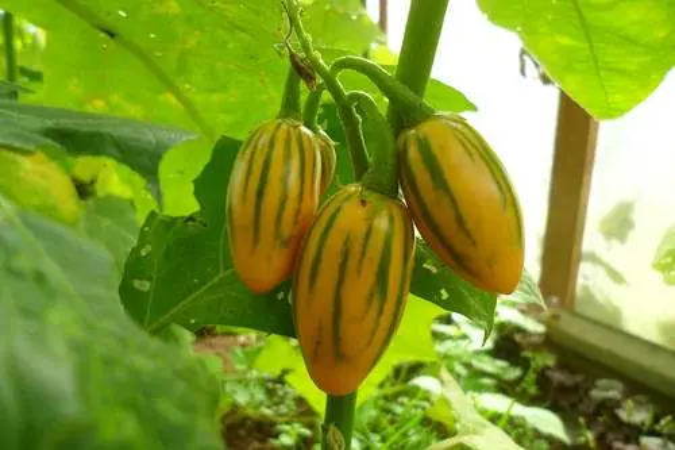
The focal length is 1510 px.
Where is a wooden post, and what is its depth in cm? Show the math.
Location: (567, 202)
Edges: (556, 304), (575, 104)
Span in pixels = √((575 − 556)² + (304 − 104)²) = 201 px
Physical span ≈ 24.7 cm
Distance from the camera = focal length × physical span / span in pixels = 1510 × 24.7 / 201 = 185.6 cm
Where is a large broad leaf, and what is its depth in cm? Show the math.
Location: (212, 284)
Edges: (128, 260), (496, 297)
Span in pixels = √((496 − 128)² + (297 − 260)²) = 370 px
Physical span ≈ 15.6 cm
Distance from the camera = focal length × physical span / span in pixels = 1510 × 15.6 / 370 = 63.7 cm
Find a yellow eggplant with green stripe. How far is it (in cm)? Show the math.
Location: (351, 284)
Edges: (330, 392), (370, 192)
Span in pixels = √((370 − 330)² + (392 − 192)²) = 204 px
Physical span ≈ 7.2 cm
Distance from the camera = focal length × physical span / span in pixels = 1510 × 7.2 / 204 = 53.3 cm
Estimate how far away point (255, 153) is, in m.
0.551
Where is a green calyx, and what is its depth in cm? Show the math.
Location: (377, 146)
Edges: (363, 92), (392, 197)
Span in pixels = √((392 − 363)² + (197 − 92)²) = 109 px
Physical span ≈ 4.0 cm
Distance from the camera = focal length × physical span / span in pixels = 1510 × 4.0 / 109 = 55.4 cm
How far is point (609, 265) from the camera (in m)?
1.878
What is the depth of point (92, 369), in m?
0.425
